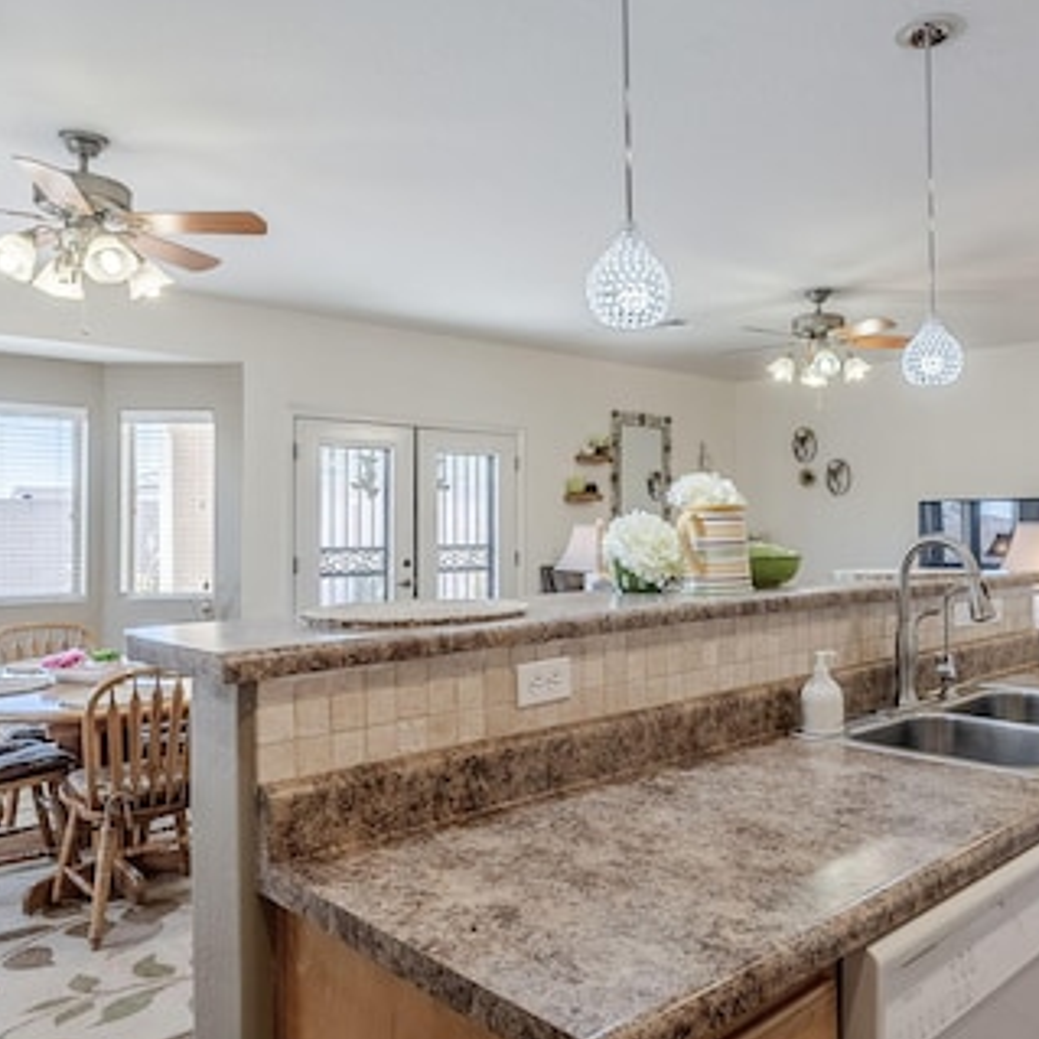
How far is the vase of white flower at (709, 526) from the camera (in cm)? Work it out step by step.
Edge pixels: (700, 471), (723, 594)
Real span ≈ 26.9 cm
Span in the image = sqrt((723 - 700)^2 + (594 - 471)^2) = 125 px
Focal length ≈ 970 px
Depth = focal length * real span / span in the image = 970 * 26.9 / 125 = 208.7 cm
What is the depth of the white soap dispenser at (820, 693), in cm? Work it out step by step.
Edge pixels: (822, 650), (822, 737)
Real span ≈ 17.9 cm
Span in the image = 737 - 650 = 87 px
Depth = focal length * real span / span in the image = 970 * 17.9 / 87 = 199.6 cm
